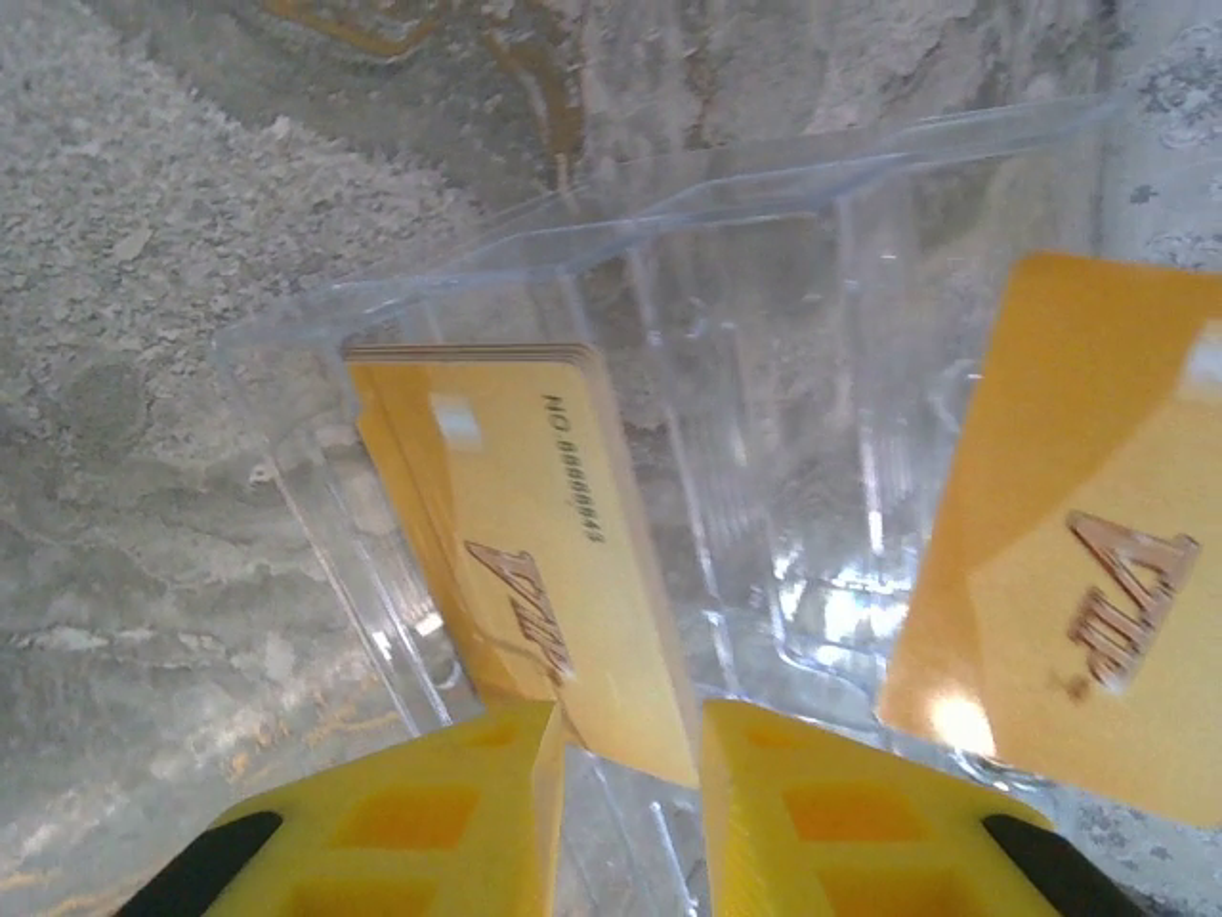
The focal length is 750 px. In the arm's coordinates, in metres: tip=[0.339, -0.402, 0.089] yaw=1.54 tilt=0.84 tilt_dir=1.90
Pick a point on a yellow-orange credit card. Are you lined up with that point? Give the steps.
Yellow-orange credit card: pixel (1058, 654)
Where the gripper would land if it went straight down: (356, 596)
Error right in the picture ~ 0.060 m
Error up in the picture ~ 0.001 m
Picture right, in the arm's axes = (cos(yaw), sin(yaw)) = (cos(1.54), sin(1.54)) = (0.031, 1.000)
Picture up, in the arm's axes = (-sin(yaw), cos(yaw)) = (-1.000, 0.031)
Move = error right * picture right + error up * picture up = 0.060 * (0.031, 1.000) + 0.001 * (-1.000, 0.031) = (0.001, 0.060) m
New position = tip + move = (0.339, -0.402) + (0.001, 0.060) = (0.340, -0.342) m
Length of the move = sqrt(0.001**2 + 0.060**2) = 0.060 m
Lined up (within 0.02 m)? 0.060 >= 0.02, so no
